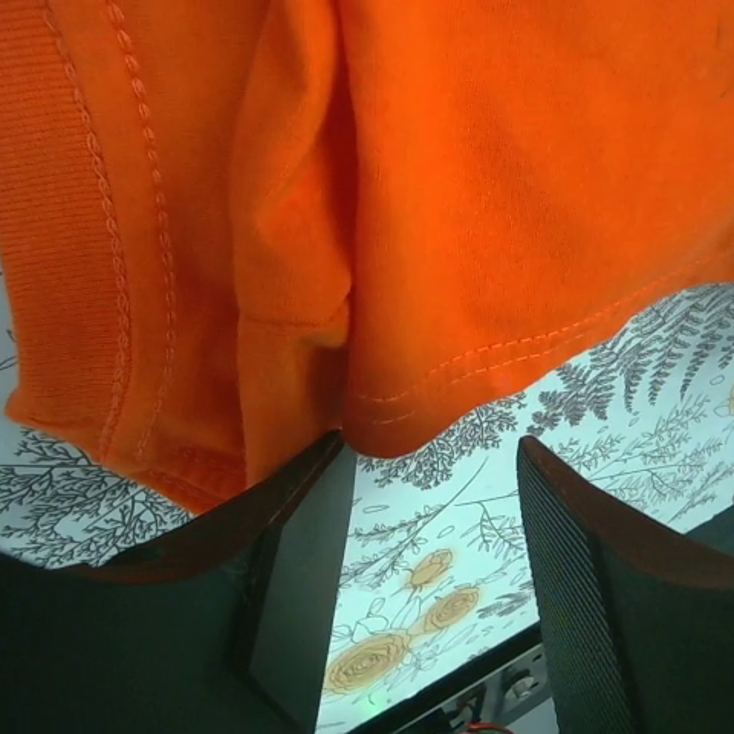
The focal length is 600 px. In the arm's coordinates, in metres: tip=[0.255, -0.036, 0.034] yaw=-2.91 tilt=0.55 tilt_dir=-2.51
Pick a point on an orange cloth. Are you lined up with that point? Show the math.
Orange cloth: at (286, 220)
Going straight down, the gripper lands at: (391, 393)
Error right in the picture ~ -0.028 m
Error up in the picture ~ 0.068 m
Picture right, in the arm's axes = (cos(yaw), sin(yaw)) = (cos(-2.91), sin(-2.91)) = (-0.973, -0.230)
Picture up, in the arm's axes = (-sin(yaw), cos(yaw)) = (0.230, -0.973)
Move = error right * picture right + error up * picture up = -0.028 * (-0.973, -0.230) + 0.068 * (0.230, -0.973) = (0.043, -0.060) m
New position = tip + move = (0.255, -0.036) + (0.043, -0.060) = (0.298, -0.096) m
Length of the move = sqrt(0.043**2 + (-0.060)**2) = 0.074 m
Lined up (within 0.02 m)? 0.074 >= 0.02, so no
